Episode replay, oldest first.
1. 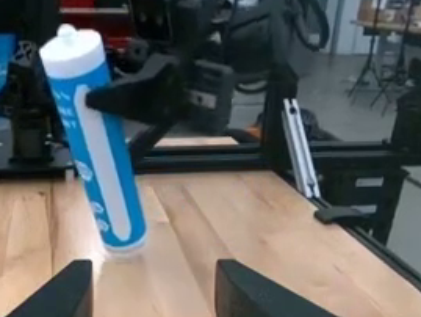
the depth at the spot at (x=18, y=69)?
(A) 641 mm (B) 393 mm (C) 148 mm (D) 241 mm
(A)
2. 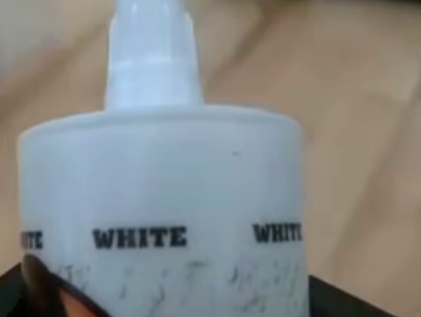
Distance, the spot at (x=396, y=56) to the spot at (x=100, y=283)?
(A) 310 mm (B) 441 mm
(B)
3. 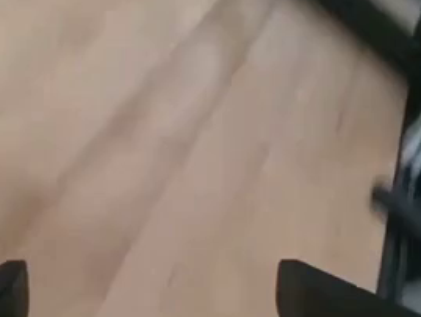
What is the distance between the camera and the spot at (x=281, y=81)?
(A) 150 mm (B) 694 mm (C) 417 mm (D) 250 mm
(C)
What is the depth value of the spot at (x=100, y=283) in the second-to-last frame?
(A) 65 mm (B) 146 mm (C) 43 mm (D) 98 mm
(A)
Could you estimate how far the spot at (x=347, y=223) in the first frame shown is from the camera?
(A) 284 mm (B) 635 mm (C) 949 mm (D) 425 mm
(B)
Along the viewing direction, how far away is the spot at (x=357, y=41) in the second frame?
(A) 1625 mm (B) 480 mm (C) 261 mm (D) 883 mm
(B)
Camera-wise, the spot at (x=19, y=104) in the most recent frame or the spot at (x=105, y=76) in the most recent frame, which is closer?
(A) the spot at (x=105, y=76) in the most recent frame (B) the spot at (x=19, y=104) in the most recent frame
(B)
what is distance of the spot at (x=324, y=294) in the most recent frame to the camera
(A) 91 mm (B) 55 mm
(A)
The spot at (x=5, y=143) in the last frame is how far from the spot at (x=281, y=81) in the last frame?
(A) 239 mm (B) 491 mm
(A)
